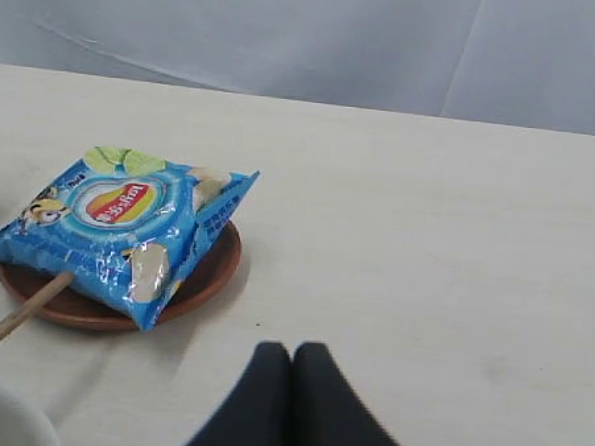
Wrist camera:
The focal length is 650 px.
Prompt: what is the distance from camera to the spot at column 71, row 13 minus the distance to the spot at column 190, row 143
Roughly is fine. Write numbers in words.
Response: twenty-eight centimetres

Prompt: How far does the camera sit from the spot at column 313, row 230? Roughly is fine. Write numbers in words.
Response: fifty centimetres

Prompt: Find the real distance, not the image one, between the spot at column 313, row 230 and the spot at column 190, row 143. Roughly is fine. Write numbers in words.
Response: eighteen centimetres

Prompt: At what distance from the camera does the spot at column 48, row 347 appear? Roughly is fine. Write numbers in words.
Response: thirty-seven centimetres

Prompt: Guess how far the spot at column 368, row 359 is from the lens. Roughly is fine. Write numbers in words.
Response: thirty-nine centimetres

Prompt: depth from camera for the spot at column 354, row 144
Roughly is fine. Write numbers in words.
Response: sixty-four centimetres

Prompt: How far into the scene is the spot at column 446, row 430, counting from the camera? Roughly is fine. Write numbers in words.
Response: thirty-five centimetres

